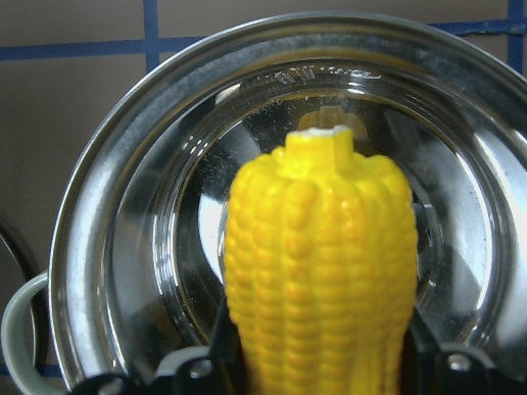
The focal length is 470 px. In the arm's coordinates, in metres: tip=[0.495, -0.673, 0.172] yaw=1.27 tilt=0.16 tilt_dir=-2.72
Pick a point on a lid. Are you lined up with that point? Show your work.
Lid: at (508, 186)
Where the gripper would land: (315, 322)
Error right in the image ≈ 0.088 m
Error up in the image ≈ 0.041 m
Image right, in the arm's axes = (cos(yaw), sin(yaw)) = (cos(1.27), sin(1.27)) = (0.296, 0.955)
Image up, in the arm's axes = (-sin(yaw), cos(yaw)) = (-0.955, 0.296)
Move = error right · image right + error up · image up = 0.088 · (0.296, 0.955) + 0.041 · (-0.955, 0.296) = (-0.013, 0.096) m
New position = tip + move = (0.495, -0.673) + (-0.013, 0.096) = (0.482, -0.577) m
Length of the move = √((-0.013)² + 0.096²) = 0.097 m
Lined up (within 0.02 m)? 0.097 ≥ 0.02, so no
